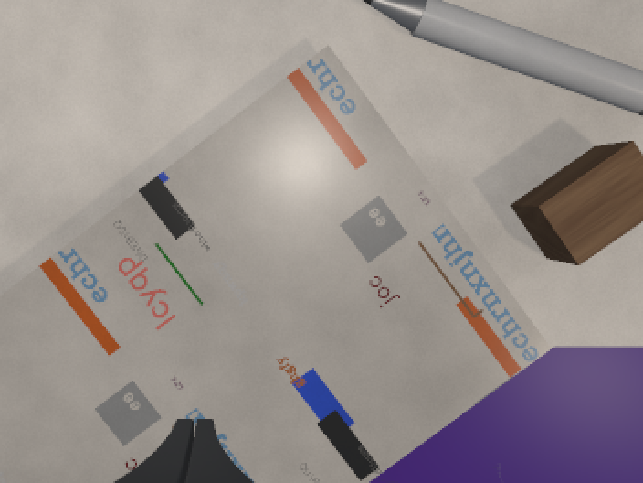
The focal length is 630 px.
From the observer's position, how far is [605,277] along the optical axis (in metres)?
0.279

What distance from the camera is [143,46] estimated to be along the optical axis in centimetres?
24.7

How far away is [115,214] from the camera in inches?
9.49

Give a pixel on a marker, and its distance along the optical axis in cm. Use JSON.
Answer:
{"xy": [534, 55], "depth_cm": 25.2}

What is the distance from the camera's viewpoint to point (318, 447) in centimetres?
25.9

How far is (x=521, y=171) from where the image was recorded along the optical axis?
27.1 cm

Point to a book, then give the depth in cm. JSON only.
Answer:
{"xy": [236, 319], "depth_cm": 25.0}

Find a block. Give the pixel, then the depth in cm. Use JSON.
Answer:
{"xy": [590, 202], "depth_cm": 24.9}

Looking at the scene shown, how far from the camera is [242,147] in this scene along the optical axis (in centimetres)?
24.5

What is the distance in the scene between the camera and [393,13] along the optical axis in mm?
249
